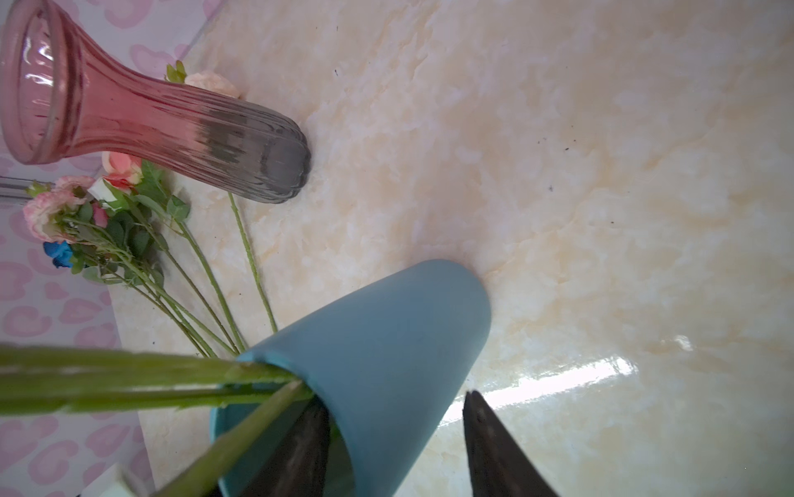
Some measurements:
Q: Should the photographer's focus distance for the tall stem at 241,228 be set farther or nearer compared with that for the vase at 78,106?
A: Farther
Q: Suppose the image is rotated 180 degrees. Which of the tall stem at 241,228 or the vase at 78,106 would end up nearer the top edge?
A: The tall stem
